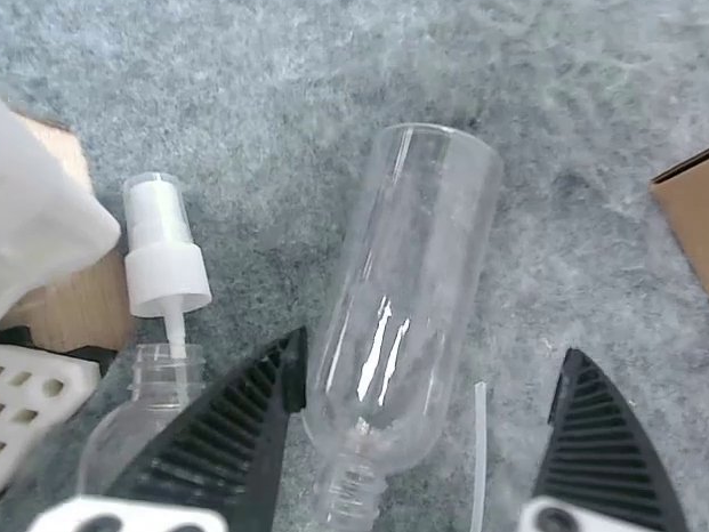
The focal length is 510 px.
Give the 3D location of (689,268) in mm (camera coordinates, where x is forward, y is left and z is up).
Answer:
(183, -120, -1)

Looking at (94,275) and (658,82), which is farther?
(658,82)

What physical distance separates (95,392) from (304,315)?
6.8 centimetres

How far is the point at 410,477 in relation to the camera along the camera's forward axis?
6.40 inches

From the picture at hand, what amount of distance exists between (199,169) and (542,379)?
13.6cm

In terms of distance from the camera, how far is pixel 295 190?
0.589ft

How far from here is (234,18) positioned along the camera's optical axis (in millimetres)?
190

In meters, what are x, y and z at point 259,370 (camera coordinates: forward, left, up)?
(0.117, 0.021, -0.024)

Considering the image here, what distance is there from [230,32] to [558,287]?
14.9cm

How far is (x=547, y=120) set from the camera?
192 mm

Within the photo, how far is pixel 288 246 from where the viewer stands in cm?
17.5

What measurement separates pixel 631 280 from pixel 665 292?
0.01 meters

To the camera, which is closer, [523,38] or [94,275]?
[94,275]

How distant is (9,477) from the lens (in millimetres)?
138

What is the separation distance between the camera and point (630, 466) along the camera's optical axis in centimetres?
8.6

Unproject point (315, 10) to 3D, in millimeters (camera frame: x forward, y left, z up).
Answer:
(194, 14, 96)

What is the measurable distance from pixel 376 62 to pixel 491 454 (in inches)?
5.65

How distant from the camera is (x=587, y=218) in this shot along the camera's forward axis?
184 mm

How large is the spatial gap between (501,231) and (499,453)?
0.07 m

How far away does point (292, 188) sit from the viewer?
17.9 cm
